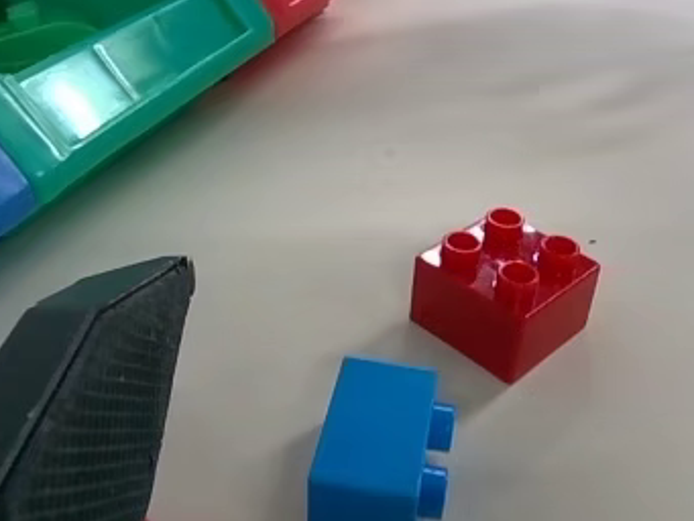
> Compared with the red block at (x=501, y=287), does the small blue block at (x=375, y=481) have more room between it and the photo's top edge?
yes
> Would a block dropped immediately to the image-right of the red block at (x=501, y=287) crowd the space between the red block at (x=501, y=287) and the small blue block at (x=375, y=481)?
no
> If a cursor that belongs on the small blue block at (x=375, y=481) sat on the red block at (x=501, y=287) instead, which way would it be off, left or right?
right
